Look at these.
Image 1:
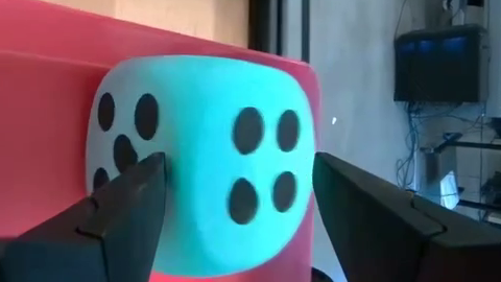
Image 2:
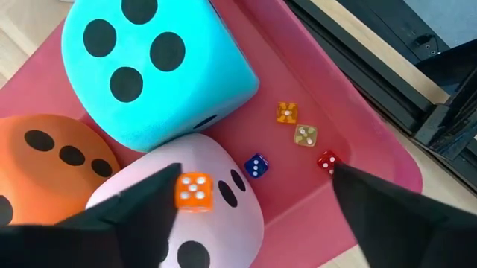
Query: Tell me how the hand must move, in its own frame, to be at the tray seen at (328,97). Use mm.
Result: right 51 millimeters / up 21 millimeters / forward 67 millimeters
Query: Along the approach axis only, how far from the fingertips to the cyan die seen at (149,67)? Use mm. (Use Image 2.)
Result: ~18 millimeters
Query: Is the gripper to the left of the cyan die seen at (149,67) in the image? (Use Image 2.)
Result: no
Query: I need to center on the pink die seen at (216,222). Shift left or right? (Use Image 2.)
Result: left
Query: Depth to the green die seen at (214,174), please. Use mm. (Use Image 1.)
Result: ~112 millimeters
